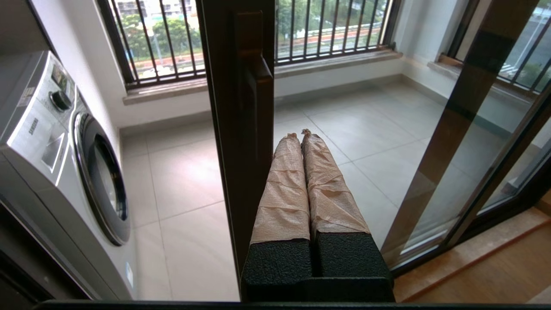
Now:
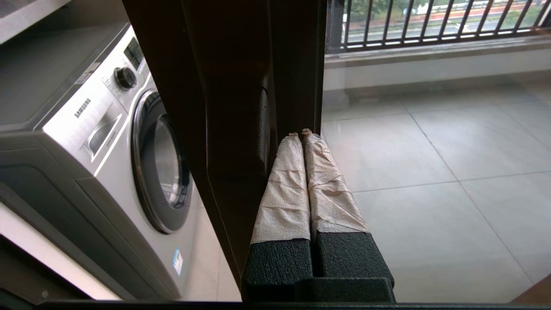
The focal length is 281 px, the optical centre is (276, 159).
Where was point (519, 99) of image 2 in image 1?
[380, 97]
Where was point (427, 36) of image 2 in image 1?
[308, 54]
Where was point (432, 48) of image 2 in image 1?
[314, 63]
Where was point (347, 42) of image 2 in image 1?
hidden
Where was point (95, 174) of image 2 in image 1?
[56, 184]
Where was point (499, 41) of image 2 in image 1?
[358, 56]
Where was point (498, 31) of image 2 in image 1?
[356, 48]
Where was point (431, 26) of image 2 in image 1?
[311, 47]
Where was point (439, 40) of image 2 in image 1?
[317, 57]
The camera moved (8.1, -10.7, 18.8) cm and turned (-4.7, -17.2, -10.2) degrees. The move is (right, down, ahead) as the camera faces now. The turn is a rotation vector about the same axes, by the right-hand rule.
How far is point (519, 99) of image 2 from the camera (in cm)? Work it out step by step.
In image 1: (380, 97)
Lens distortion: small
With the camera's turn undone = (380, 97) rotated by (4.7, 17.2, 10.2) degrees = (510, 90)
Shift in x = 510 − 519 = -9 px, too small to triangulate
Depth by eye ≈ 195.7 cm
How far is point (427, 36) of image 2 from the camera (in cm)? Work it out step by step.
In image 1: (308, 54)
Lens distortion: small
With the camera's turn undone = (308, 54) rotated by (4.7, 17.2, 10.2) degrees = (426, 31)
Shift in y = 31 − 36 = -5 px, too small to triangulate
Depth by eye ≈ 210.0 cm
